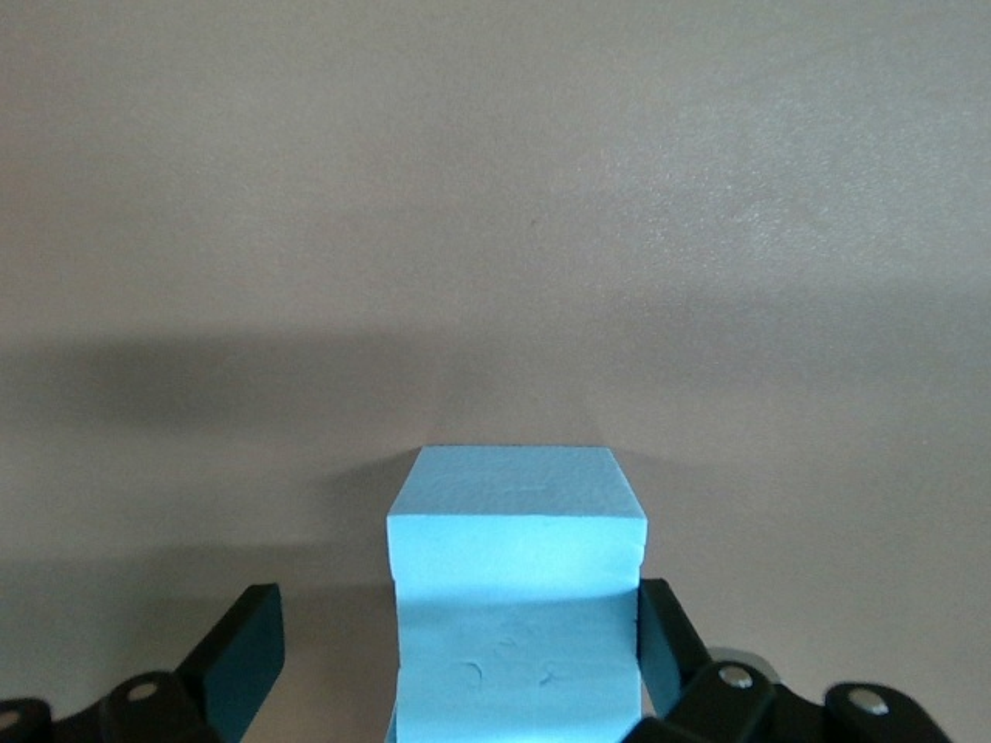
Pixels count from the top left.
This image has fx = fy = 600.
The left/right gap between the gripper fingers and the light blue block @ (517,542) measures 1.5 centimetres to the right.
